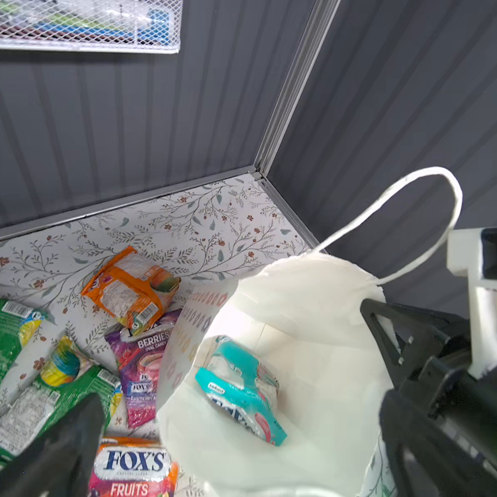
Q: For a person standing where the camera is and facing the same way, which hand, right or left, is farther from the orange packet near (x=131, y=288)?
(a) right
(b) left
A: a
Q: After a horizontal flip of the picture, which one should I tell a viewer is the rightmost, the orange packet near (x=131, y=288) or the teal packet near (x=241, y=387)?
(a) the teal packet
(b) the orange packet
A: b
